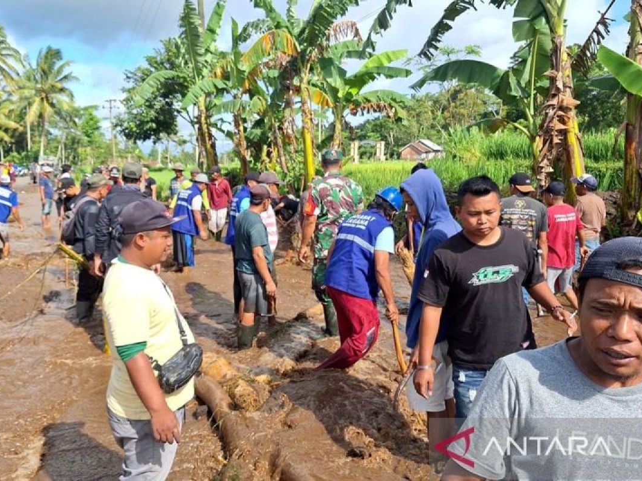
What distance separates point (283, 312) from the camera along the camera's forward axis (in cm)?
716

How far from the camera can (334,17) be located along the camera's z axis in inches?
410

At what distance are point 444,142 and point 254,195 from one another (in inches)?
427

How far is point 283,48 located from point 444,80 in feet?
12.2

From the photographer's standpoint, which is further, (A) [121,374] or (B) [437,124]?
(B) [437,124]

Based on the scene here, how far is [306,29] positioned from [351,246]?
8.14 meters

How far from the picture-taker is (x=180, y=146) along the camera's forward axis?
187ft

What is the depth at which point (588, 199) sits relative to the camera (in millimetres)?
6746

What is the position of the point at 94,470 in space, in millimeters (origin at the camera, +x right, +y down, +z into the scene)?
(-1537, 1559, 3398)

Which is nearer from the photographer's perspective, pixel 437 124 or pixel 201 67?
pixel 201 67

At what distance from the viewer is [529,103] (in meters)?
9.54

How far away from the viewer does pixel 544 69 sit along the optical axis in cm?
932

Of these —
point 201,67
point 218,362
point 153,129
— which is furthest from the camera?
point 153,129

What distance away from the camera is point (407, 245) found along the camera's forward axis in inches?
306

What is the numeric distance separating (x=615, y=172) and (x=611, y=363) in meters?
10.8

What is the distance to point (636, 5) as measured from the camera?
24.9ft

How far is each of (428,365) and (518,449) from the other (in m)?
1.34

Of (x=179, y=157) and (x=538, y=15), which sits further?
(x=179, y=157)

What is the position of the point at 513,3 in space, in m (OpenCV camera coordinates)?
(3.28, -4.05, 8.58)

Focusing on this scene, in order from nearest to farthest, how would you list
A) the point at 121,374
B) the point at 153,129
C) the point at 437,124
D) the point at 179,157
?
1. the point at 121,374
2. the point at 153,129
3. the point at 437,124
4. the point at 179,157

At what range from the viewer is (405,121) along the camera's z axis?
48.6 feet

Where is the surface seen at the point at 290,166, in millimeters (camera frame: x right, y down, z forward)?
(-898, -2173, 14692)

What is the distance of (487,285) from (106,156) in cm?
6679
